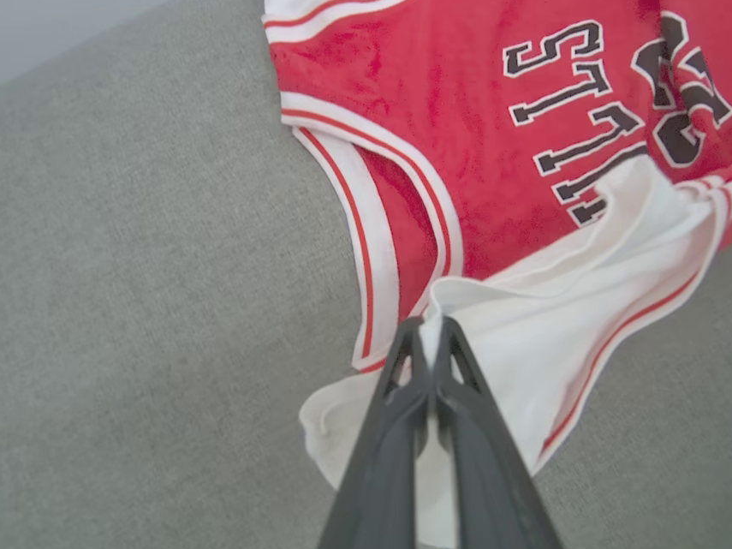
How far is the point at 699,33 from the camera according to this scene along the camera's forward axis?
220mm

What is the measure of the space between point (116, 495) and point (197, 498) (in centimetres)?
4.5

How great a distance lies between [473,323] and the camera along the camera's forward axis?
12.0 cm

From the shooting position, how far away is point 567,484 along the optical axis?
0.20 metres

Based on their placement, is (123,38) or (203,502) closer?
(203,502)

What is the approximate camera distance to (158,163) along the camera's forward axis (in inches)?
10.94

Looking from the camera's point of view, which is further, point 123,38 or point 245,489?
point 123,38

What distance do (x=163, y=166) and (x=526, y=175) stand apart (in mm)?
219

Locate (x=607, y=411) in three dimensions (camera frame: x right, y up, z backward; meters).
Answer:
(0.124, -0.072, -0.201)

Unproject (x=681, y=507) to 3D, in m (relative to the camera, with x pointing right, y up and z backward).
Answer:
(0.163, -0.123, -0.193)

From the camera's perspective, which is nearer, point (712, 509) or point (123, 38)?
point (712, 509)

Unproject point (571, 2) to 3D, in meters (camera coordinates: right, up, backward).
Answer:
(0.129, 0.174, -0.244)

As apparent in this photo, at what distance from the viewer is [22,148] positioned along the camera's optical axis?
0.31 meters

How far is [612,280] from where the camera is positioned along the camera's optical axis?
0.12 m

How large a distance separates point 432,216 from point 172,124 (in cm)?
18.2

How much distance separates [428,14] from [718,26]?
184mm

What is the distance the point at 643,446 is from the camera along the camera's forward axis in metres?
0.20

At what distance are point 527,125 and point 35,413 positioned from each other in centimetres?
32.1

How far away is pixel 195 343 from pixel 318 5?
0.702ft

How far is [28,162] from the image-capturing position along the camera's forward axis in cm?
30.6

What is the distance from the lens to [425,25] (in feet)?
0.83
